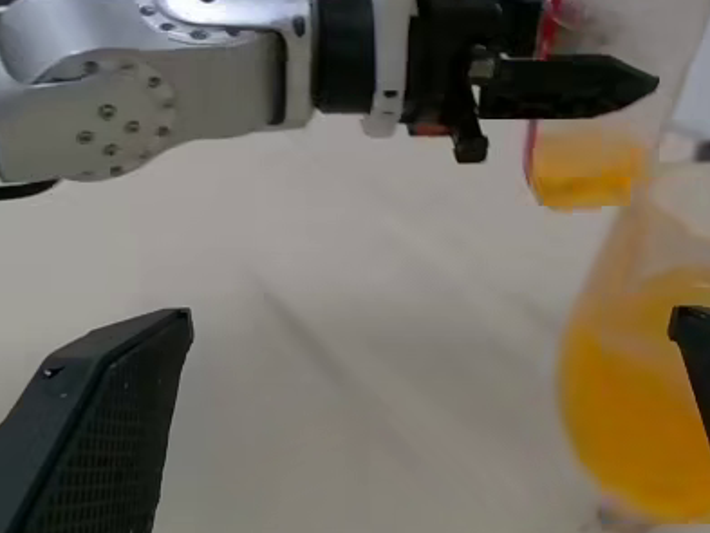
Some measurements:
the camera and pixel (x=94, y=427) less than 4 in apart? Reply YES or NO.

YES

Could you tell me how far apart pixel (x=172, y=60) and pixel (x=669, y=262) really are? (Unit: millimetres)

169 mm

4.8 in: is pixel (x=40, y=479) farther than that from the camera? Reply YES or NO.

NO

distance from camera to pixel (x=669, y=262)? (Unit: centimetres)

16.1 cm

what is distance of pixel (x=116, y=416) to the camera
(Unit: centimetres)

7.5 cm

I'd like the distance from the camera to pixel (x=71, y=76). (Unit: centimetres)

23.2 cm

